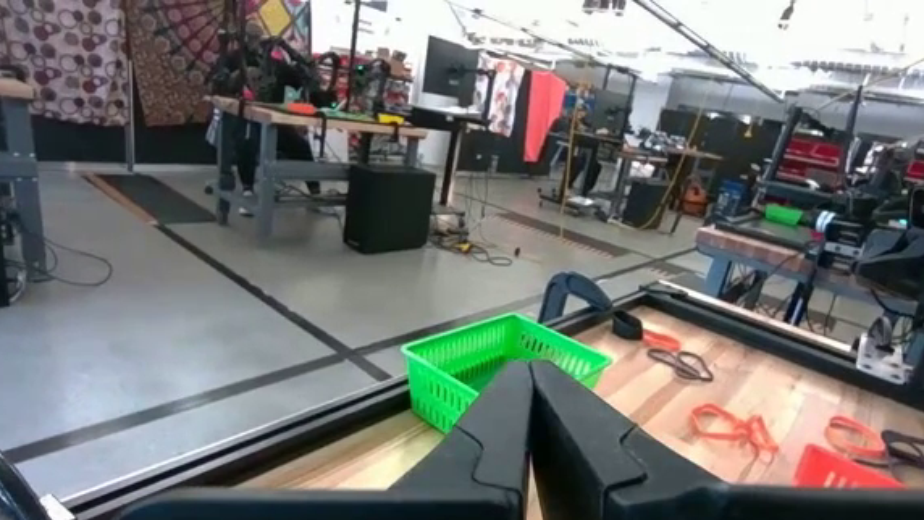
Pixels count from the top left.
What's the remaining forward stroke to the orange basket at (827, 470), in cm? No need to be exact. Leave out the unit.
20
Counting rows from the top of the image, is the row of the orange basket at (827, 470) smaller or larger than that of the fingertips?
larger
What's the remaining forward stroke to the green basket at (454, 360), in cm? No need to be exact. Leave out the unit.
31
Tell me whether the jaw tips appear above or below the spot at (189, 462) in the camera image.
above
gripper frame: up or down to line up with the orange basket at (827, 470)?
down
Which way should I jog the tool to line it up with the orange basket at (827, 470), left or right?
right
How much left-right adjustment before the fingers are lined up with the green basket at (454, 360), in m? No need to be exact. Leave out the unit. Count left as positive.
0.04
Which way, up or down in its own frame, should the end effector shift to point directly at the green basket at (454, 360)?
down
